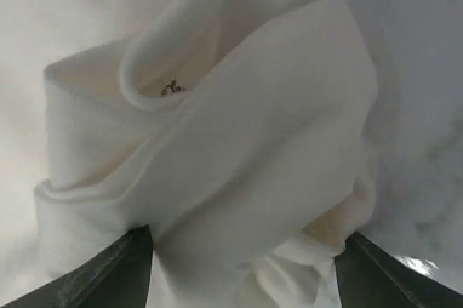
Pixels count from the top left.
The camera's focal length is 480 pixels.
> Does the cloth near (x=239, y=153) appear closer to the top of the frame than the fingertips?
Yes.
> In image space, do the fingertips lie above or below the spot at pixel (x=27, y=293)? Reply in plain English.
The fingertips appear above the spot at pixel (x=27, y=293) in the photo.
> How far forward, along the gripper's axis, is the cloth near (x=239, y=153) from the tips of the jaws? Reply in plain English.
The along-axis distance from the fingertips to the cloth near (x=239, y=153) works out to 0.9 centimeters.
